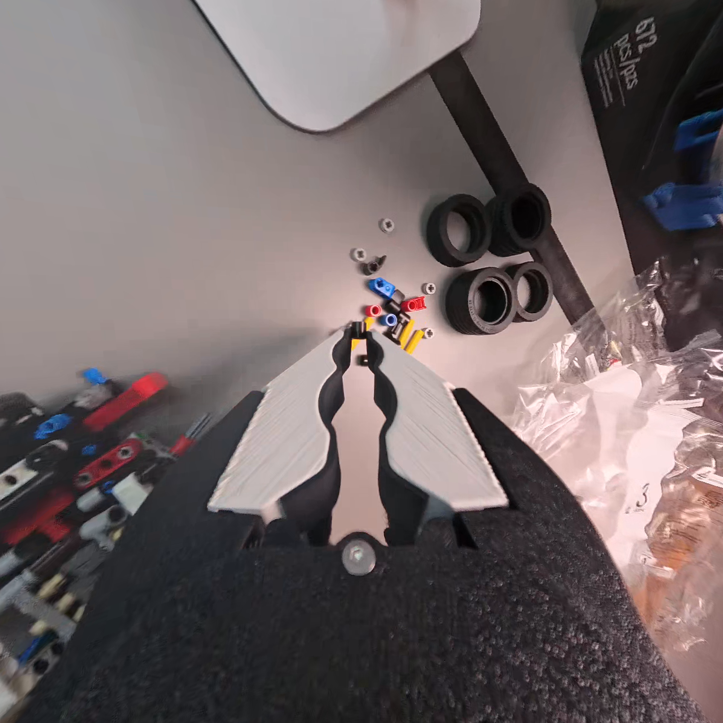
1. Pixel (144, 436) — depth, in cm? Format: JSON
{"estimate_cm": 13.3}
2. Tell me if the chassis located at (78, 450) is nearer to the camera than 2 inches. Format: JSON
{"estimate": false}
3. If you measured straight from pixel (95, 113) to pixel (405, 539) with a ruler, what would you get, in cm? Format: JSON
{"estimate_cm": 27.2}
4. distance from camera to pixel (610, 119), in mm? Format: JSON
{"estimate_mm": 237}
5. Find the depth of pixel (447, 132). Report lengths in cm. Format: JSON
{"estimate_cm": 19.8}
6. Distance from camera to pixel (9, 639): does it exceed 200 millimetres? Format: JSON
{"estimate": false}
